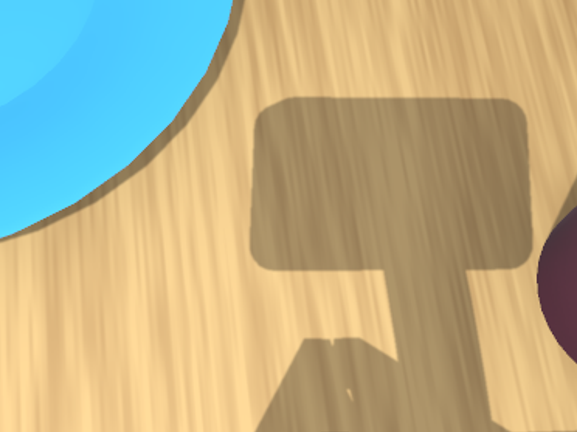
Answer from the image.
* **the spot at pixel 312,383 distance from lens (cm):** 19
* **true distance the plate at 11,47 to the spot at pixel 467,219 (cm):** 14
* **the plate at 11,47 distance to camera (cm):** 20
* **direct distance the spot at pixel 312,383–the spot at pixel 425,302 (cm):** 4
* **camera-to-spot at pixel 411,294 distance (cm):** 20
* **est. distance the spot at pixel 366,81 to the spot at pixel 411,294 (cm):** 6
* **viewer distance to the spot at pixel 366,81 (cm):** 22
* **3D dist the spot at pixel 552,403 to the spot at pixel 306,225 (cm):** 8
